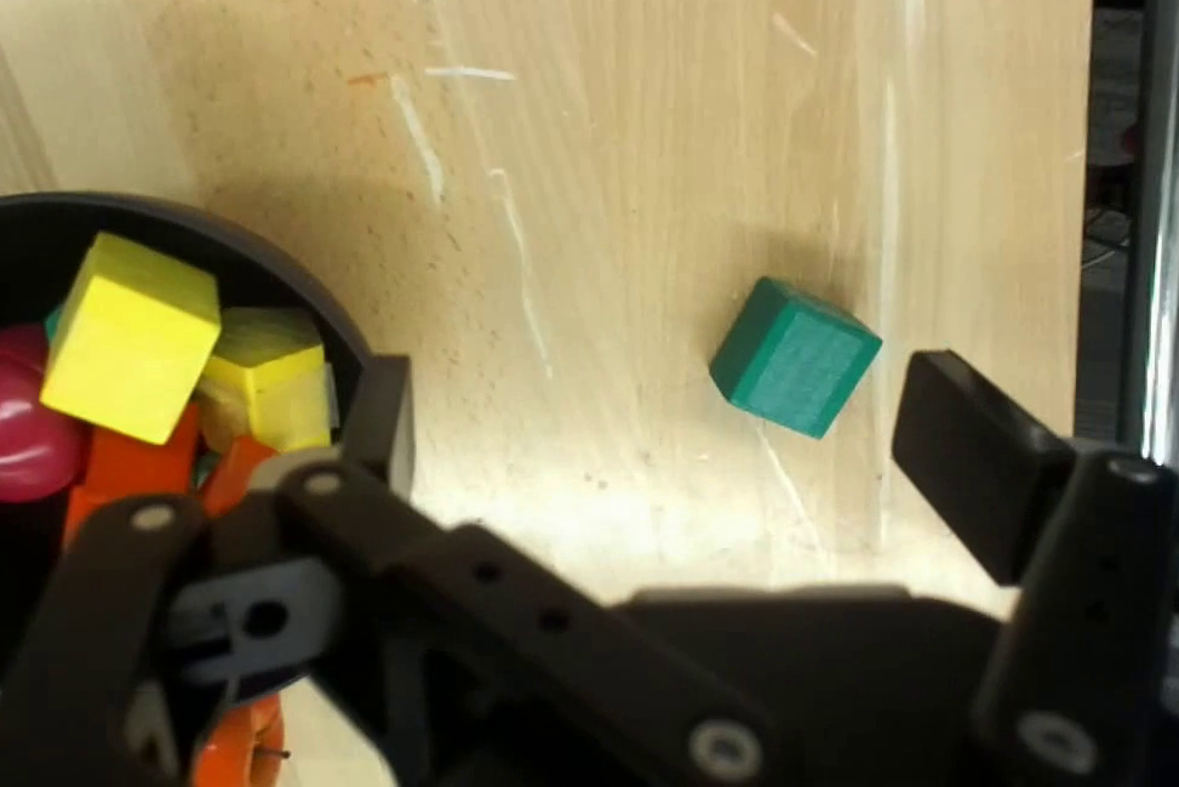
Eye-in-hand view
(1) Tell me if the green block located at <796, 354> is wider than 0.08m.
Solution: no
